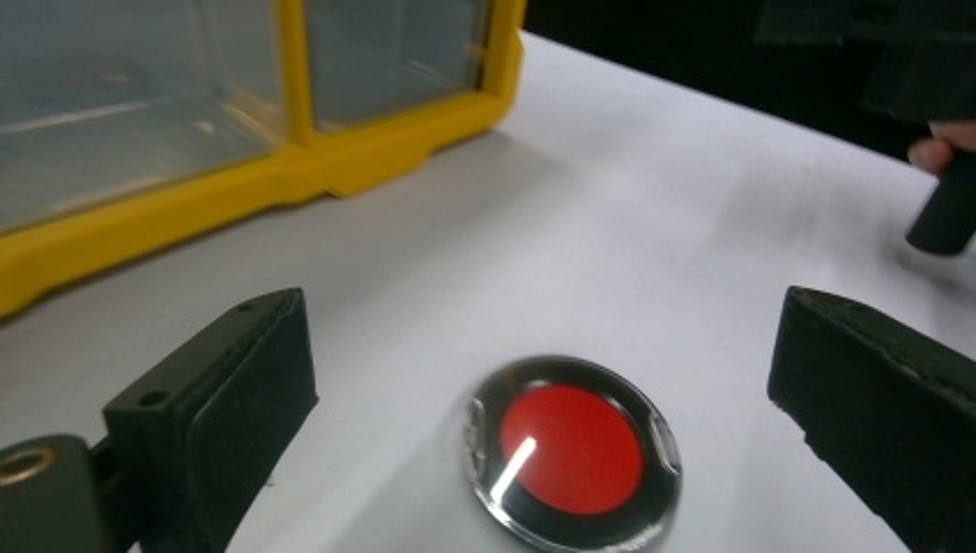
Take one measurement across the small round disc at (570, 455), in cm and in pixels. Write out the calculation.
Physical span ≈ 6.2 cm
Endpoints: (468, 455), (677, 455)
Span in the image = 677 − 468 = 209 px
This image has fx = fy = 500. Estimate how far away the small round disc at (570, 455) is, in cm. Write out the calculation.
Distance from the camera = focal length × physical span / span in the image = 500 × 6.2 / 209 = 14.8 cm
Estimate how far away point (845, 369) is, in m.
0.075
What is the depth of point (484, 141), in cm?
29.3
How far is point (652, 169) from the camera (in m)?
0.298
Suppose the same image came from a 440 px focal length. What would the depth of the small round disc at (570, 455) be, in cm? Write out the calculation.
Distance from the camera = focal length × physical span / span in the image = 440 × 6.2 / 209 = 13.1 cm
